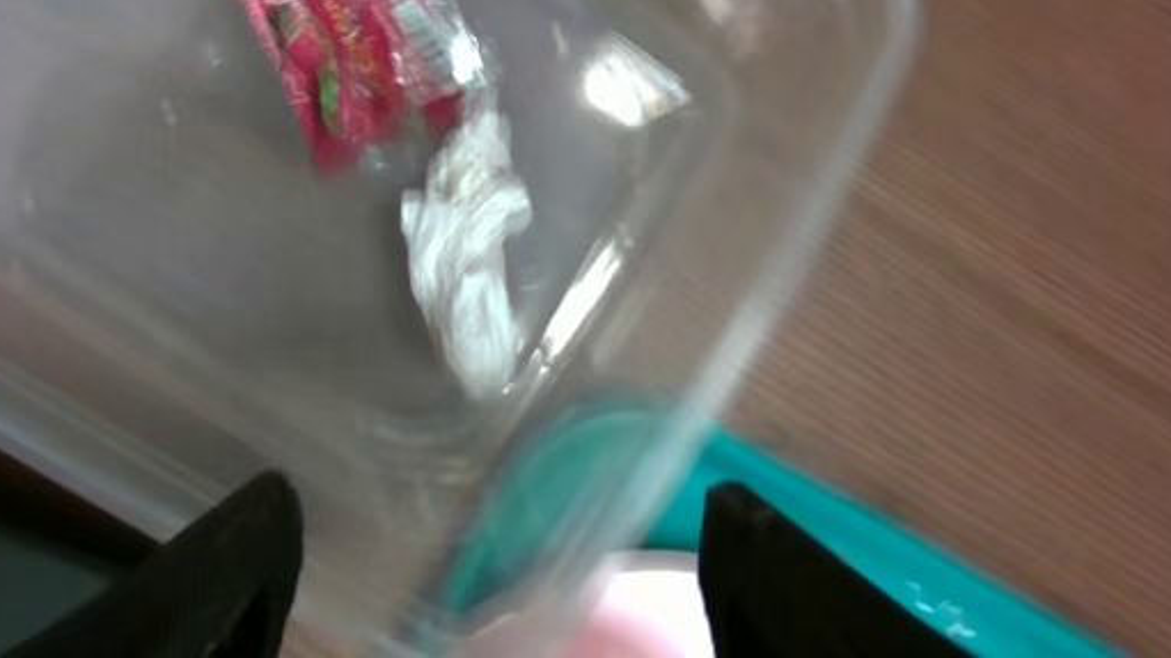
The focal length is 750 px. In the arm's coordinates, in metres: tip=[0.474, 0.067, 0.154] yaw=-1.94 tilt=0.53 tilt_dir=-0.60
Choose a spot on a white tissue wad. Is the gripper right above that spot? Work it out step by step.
White tissue wad: at (468, 212)
Spot straight below the gripper: (440, 374)
Gap right in the image ~ 0.007 m
Gap up in the image ~ 0.054 m
Image right, in the arm's axes = (cos(yaw), sin(yaw)) = (cos(-1.94), sin(-1.94)) = (-0.361, -0.933)
Image up, in the arm's axes = (-sin(yaw), cos(yaw)) = (0.933, -0.361)
Move = gap right * image right + gap up * image up = 0.007 * (-0.361, -0.933) + 0.054 * (0.933, -0.361) = (0.048, -0.026) m
Goal = tip + move = (0.474, 0.067) + (0.048, -0.026) = (0.522, 0.041) m
Length of the move = sqrt(0.048**2 + (-0.026)**2) = 0.055 m
Lined up (within 0.02 m)? 0.055 >= 0.02, so no
